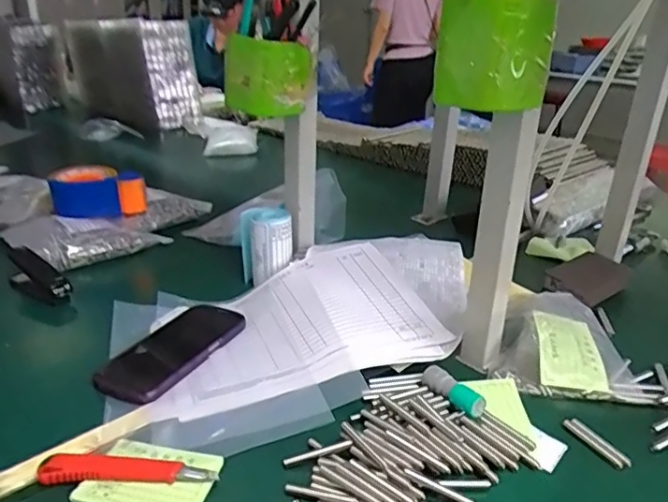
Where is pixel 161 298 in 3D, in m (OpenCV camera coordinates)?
(-0.214, 0.059, 0.685)

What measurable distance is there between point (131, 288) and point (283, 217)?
0.885ft

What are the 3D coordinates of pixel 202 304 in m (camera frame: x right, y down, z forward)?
(-0.165, 0.067, 0.693)

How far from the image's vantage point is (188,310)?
2.230ft

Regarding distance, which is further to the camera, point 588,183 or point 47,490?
point 588,183

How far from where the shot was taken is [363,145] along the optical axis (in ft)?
4.557

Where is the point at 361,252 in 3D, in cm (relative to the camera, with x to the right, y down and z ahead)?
(3.7, 0.2, 74.4)

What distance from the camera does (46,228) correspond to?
0.831 m

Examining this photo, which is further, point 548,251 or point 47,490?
point 548,251

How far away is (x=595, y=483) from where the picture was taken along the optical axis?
453 millimetres

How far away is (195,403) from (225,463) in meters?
0.085

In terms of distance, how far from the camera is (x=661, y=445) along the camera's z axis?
495mm

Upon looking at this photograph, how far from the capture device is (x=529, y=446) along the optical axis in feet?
1.600

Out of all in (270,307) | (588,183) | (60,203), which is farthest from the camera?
(588,183)

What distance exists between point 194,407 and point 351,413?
147 mm

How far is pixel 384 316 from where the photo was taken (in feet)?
2.036

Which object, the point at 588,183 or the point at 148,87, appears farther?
the point at 148,87

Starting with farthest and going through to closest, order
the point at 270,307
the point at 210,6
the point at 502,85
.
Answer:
the point at 210,6
the point at 270,307
the point at 502,85

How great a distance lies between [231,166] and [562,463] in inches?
45.49

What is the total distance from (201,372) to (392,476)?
23.3cm

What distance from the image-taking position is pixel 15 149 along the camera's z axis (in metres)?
1.601

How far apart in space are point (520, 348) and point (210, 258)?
1.536 feet

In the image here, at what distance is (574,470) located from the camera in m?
0.467
